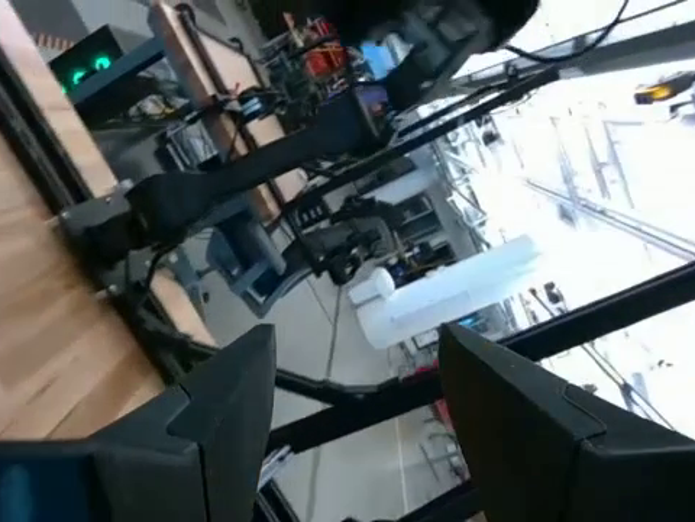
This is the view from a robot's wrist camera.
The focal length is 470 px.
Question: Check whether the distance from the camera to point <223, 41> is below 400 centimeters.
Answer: yes

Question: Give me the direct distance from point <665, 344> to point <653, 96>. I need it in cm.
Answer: 238 centimeters

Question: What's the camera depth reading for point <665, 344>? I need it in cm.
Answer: 447 centimeters

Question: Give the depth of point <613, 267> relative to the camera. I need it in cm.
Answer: 475 centimeters

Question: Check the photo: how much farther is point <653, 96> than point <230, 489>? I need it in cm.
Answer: 325 centimeters

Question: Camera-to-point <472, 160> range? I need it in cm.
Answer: 555 centimeters

